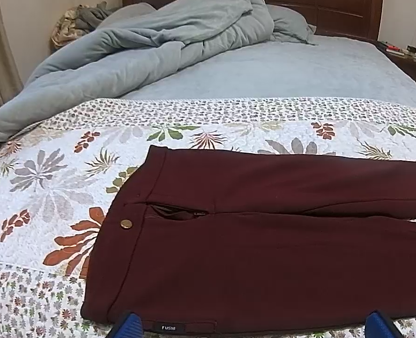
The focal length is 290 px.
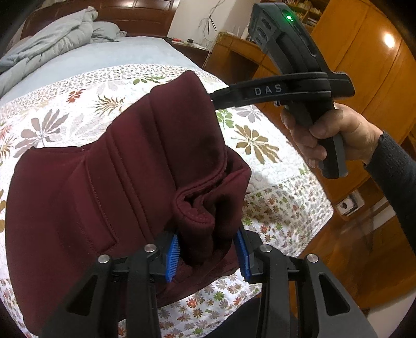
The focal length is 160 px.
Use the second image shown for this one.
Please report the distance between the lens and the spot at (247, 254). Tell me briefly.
Maybe 7.5 cm.
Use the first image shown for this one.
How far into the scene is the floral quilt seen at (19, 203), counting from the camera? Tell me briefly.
Its depth is about 51.3 cm.
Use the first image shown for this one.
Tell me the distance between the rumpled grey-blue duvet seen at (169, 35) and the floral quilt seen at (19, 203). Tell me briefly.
90.2 cm or so.
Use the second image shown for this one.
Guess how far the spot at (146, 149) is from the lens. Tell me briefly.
11.0 cm, roughly.
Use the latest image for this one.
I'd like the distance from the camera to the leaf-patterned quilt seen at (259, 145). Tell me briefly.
Maybe 37.2 cm.
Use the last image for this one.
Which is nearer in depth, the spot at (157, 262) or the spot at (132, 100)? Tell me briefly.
The spot at (157, 262) sits closer.
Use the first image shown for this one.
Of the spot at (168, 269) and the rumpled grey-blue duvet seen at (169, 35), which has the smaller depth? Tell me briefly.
It looks like the spot at (168, 269) is nearer.
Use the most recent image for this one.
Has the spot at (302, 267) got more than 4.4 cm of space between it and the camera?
yep
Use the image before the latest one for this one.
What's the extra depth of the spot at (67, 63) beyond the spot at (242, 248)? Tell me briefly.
Looks like 70.5 cm.
